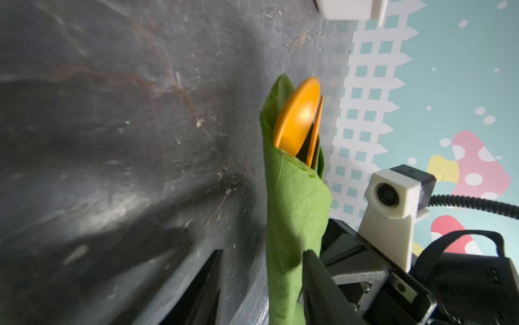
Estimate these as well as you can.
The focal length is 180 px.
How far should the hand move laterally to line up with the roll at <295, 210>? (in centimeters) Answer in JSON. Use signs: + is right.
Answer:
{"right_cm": 1.7}
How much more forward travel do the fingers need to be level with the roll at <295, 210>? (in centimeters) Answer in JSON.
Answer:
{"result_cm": 0.9}
